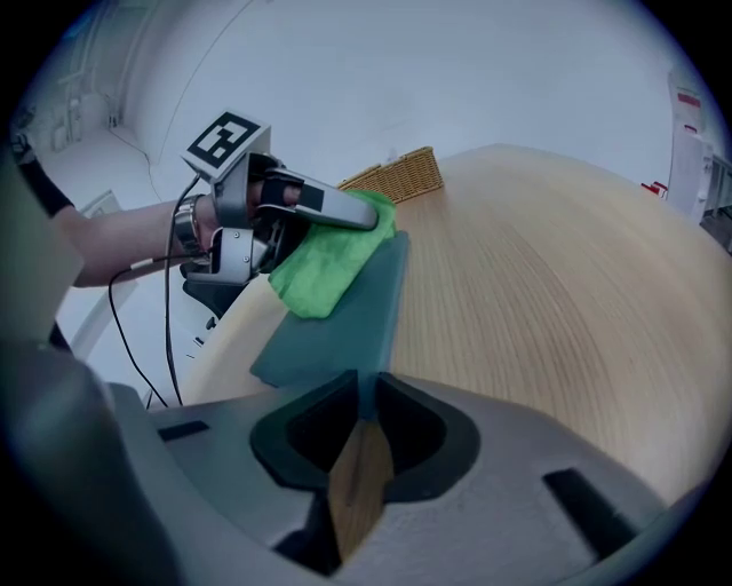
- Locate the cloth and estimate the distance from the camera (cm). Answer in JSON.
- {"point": [325, 264], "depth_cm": 15.4}
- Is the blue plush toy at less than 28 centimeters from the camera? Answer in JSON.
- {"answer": null}
